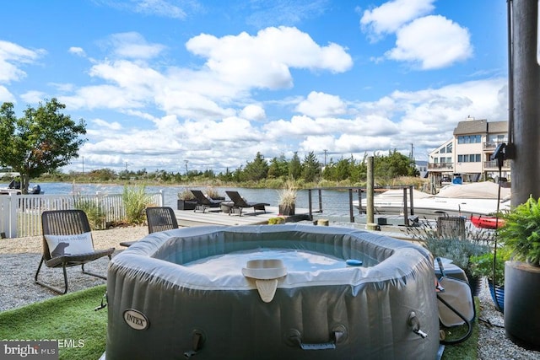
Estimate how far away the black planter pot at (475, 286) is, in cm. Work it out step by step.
Edges: (475, 275), (475, 296)
Real size ≈ 20.5 cm
Size in pixels = 296 − 275 = 21 px
Focal length ≈ 350 px
Distance from the camera = focal length × real size / size in pixels = 350 × 20.5 / 21 = 341.7 cm
